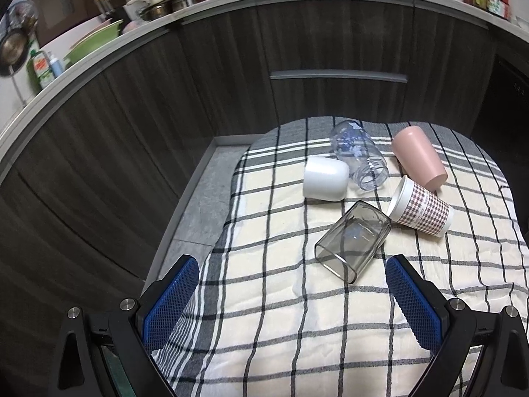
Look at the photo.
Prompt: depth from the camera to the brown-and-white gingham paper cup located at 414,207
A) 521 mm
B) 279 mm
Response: B) 279 mm

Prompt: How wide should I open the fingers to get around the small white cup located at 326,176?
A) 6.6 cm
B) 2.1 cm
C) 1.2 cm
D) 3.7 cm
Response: A) 6.6 cm

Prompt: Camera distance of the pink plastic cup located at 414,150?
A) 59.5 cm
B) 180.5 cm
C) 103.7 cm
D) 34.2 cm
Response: D) 34.2 cm

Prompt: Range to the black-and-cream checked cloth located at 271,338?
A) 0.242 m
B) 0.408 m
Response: A) 0.242 m

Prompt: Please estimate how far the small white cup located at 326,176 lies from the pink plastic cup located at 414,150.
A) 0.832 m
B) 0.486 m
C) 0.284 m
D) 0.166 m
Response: D) 0.166 m

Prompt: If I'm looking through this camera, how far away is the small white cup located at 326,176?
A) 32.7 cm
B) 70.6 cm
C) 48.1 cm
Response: A) 32.7 cm

